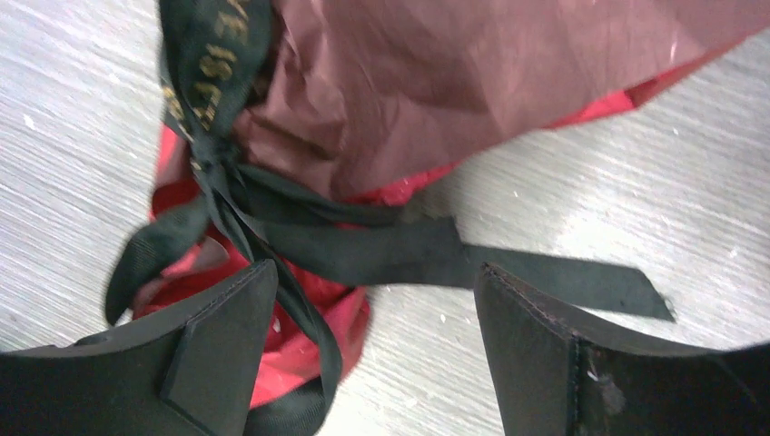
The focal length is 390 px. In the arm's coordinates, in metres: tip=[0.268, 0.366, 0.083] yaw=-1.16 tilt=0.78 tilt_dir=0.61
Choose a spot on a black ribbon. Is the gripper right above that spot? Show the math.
Black ribbon: pixel (271, 215)
Spot straight below the gripper: (382, 259)
Gap right in the image ≈ -0.039 m
Gap up in the image ≈ 0.020 m
Image right, in the arm's axes = (cos(yaw), sin(yaw)) = (cos(-1.16), sin(-1.16)) = (0.399, -0.917)
Image up, in the arm's axes = (-sin(yaw), cos(yaw)) = (0.917, 0.399)
Move = gap right × image right + gap up × image up = -0.039 × (0.399, -0.917) + 0.020 × (0.917, 0.399) = (0.003, 0.044) m
Target = tip + move = (0.268, 0.366) + (0.003, 0.044) = (0.271, 0.410) m
Distance to move = √(0.003² + 0.044²) = 0.044 m
Lined up (within 0.02 m)? 0.044 ≥ 0.02, so no
